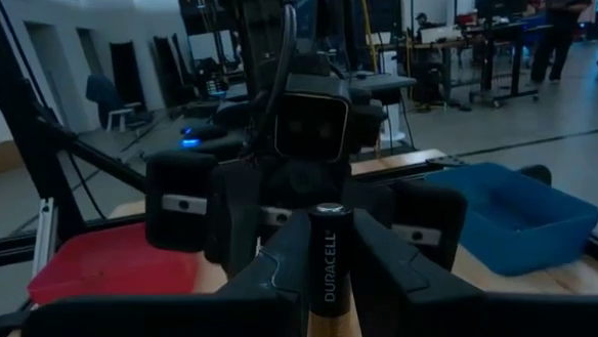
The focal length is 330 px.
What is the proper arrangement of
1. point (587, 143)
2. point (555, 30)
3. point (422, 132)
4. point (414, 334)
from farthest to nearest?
point (555, 30), point (422, 132), point (587, 143), point (414, 334)

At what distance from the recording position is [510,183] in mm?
502

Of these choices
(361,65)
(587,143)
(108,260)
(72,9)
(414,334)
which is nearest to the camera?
(414,334)

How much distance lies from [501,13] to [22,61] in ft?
15.09

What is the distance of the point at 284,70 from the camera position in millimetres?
189

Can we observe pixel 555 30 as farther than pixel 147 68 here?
No

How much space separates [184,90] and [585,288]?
5397mm

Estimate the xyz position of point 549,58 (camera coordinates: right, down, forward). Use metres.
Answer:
(3.143, -1.377, 4.171)

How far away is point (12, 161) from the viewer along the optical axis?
154.92 inches

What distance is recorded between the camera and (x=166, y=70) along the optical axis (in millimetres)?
5156

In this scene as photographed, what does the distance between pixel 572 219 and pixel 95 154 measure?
0.65 metres

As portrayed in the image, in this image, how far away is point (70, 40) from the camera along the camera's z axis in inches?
188.15

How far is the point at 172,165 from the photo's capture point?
19.6 cm

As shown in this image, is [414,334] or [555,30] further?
[555,30]

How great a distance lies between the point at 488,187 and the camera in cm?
53.3

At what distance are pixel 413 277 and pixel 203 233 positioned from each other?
15.7 cm

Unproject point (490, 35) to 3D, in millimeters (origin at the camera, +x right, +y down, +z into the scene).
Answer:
(2265, -1572, 3919)

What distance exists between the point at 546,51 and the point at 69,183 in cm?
516.0

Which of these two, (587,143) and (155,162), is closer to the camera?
(155,162)

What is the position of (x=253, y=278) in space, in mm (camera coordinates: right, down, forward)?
(-9, 21, 63)

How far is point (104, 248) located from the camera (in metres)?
0.50

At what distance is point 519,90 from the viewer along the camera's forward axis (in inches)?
163.45

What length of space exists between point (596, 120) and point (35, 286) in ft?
13.67
